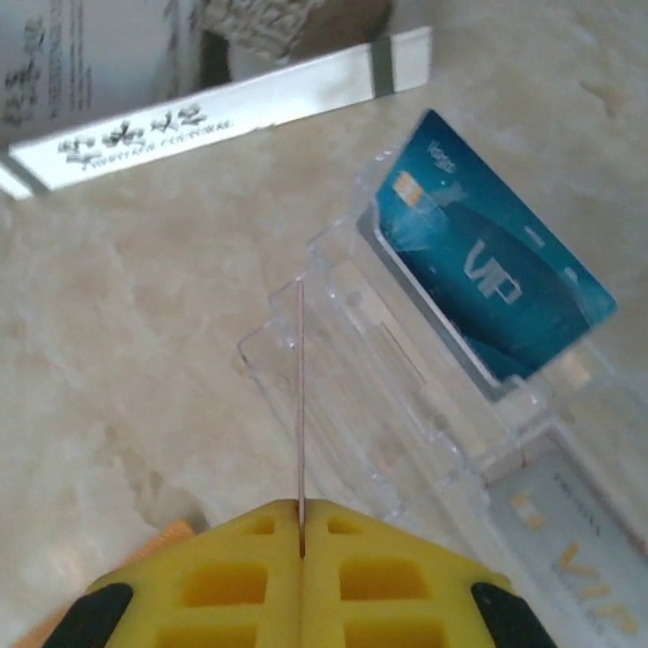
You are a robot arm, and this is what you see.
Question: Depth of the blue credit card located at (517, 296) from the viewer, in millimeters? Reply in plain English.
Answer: The camera is separated from the blue credit card located at (517, 296) by 161 millimeters.

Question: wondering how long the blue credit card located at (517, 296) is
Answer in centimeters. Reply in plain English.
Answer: The physical length of the blue credit card located at (517, 296) comes to roughly 8.4 centimeters.

